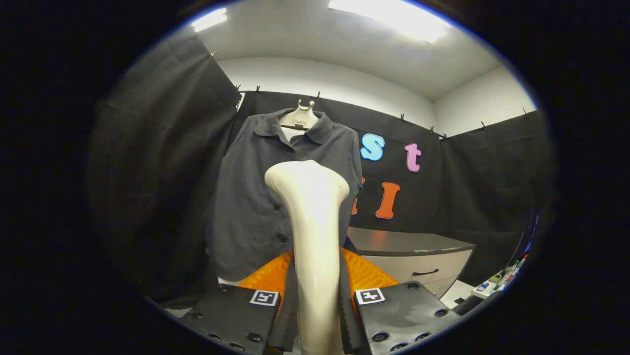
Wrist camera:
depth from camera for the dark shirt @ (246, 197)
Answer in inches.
around 17.1 inches

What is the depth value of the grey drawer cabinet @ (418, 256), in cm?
around 37.9 centimeters

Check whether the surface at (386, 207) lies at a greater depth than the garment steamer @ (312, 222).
yes

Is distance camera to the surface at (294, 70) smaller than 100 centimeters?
no

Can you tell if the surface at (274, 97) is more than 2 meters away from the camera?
no

